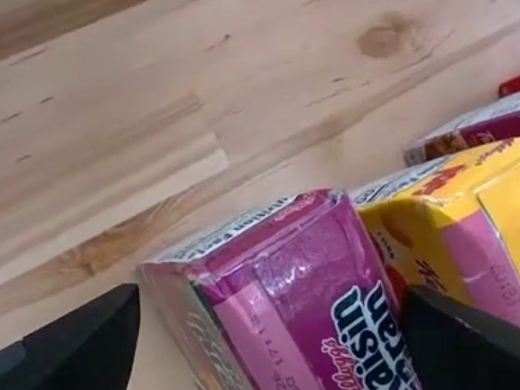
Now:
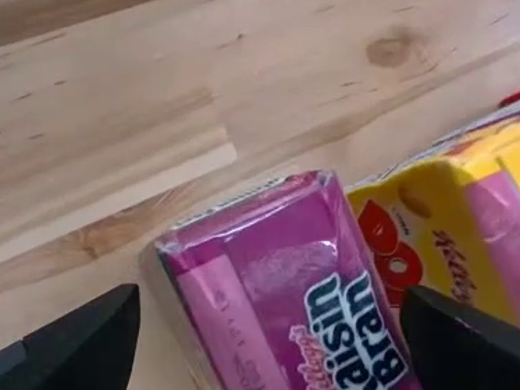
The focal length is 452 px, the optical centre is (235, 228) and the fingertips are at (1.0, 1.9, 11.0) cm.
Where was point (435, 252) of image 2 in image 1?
[419, 279]
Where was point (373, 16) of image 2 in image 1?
[363, 4]
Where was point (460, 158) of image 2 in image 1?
[439, 197]
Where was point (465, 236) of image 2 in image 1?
[445, 272]
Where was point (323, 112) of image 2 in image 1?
[314, 110]
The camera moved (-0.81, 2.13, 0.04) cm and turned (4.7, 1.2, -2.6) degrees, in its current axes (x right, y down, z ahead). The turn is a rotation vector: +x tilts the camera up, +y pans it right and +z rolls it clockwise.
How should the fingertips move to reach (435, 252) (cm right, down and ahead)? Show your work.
In image 1: (419, 279)
Lens distortion: small
Without the rotation = (419, 279) rotated by (-4.7, -1.2, 2.6) degrees = (407, 325)
Shift in y = 325 - 252 = 73 px
Pixels from centre = 325 - 228 = 97 px
Depth = (focal length × move down - pixels from centre × move ahead) / shift = (452 × 2.13 - 97 × 0.04) / 73 = (962.76 - 3.88) / 73 = 958.88 / 73 = 13.1 cm
Right of the camera = (x - centre x) × depth / focal length = (435 - 235) × 13.1 / 452 = 5.8 cm
Down from the camera = (y - centre y) × depth / focal length = (252 - 228) × 13.1 / 452 = 0.7 cm
Offset = (right, down, depth) - fingertips = (5.8, 0.7, 13.1) - (1.0, 1.9, 11.0) = (4.8, -1.2, 2.1) cm
Would the fingertips close on that exact spot? no
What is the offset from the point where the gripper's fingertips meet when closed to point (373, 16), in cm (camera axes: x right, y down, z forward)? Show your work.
In image 1: (363, 4)
Lens distortion: small
Without the rotation = (363, 4) rotated by (-4.7, -1.2, 2.6) degrees = (357, 55)
Shift in y = 55 - 16 = 39 px
Pixels from centre = 55 - 228 = -173 px
Depth = (focal length × move down - pixels from centre × move ahead) / shift = (452 × 2.13 - (-173) × 0.04) / 39 = (962.76 - (-6.92)) / 39 = 969.68 / 39 = 24.9 cm
Right of the camera ≈ 7.7 cm
Down from the camera ≈ -11.8 cm
Offset = (right, down, depth) - fingertips = (7.7, -11.8, 24.9) - (1.0, 1.9, 11.0) = (6.7, -13.7, 13.9) cm
Would the fingertips close on that exact spot? no
